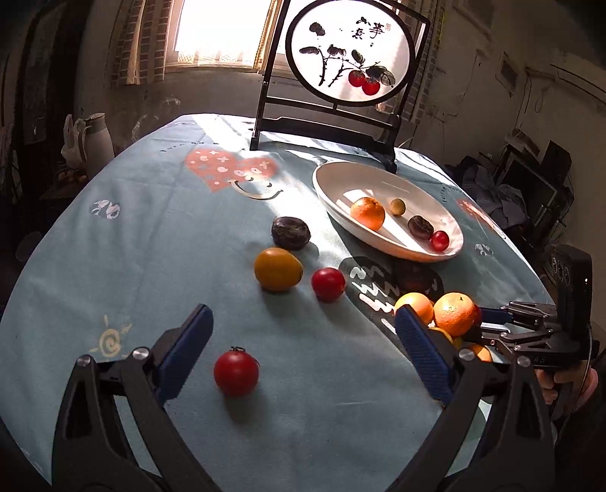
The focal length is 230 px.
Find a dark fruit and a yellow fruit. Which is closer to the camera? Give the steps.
Dark fruit: pixel (291, 233), depth ≈ 24.6 cm
Yellow fruit: pixel (278, 270), depth ≈ 19.3 cm
Compare the depths: 19.3 < 24.6
Closer to the camera: yellow fruit
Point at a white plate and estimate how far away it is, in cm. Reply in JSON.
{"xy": [339, 183], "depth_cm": 38.5}
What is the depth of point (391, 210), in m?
0.360
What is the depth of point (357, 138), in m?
0.546
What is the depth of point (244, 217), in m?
0.272
